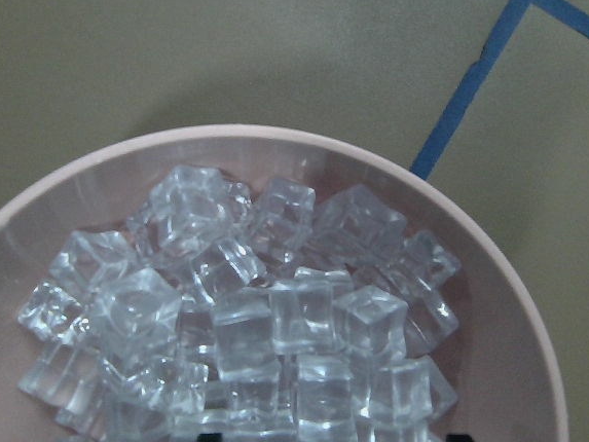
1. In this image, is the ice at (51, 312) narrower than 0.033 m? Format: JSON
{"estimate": true}
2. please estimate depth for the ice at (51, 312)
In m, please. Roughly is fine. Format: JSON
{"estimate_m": 0.18}
